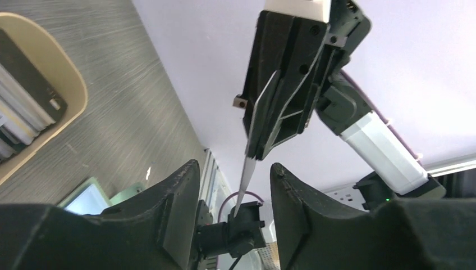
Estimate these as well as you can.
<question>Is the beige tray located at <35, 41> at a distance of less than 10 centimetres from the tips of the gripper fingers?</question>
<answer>no</answer>
